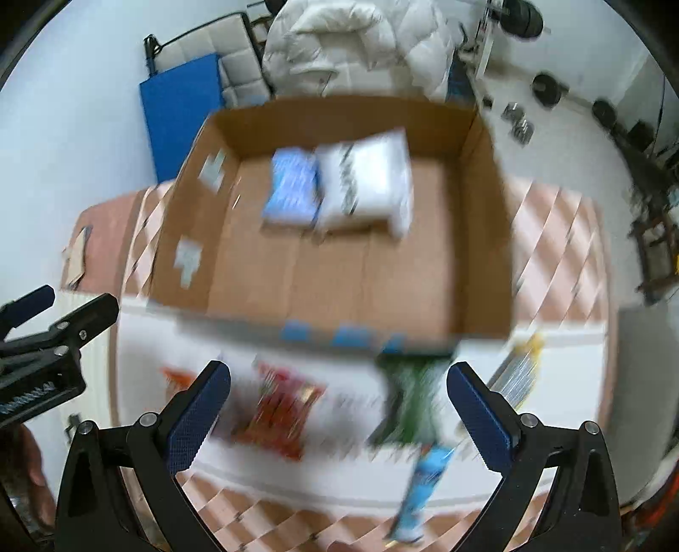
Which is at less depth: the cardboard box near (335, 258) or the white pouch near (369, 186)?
the white pouch
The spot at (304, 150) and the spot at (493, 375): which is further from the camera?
the spot at (304, 150)
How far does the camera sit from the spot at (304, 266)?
0.297m
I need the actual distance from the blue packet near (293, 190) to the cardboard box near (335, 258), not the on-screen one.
0.090m
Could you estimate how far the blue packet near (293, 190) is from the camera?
0.272m
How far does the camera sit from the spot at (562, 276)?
0.258m
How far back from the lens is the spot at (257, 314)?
0.294m
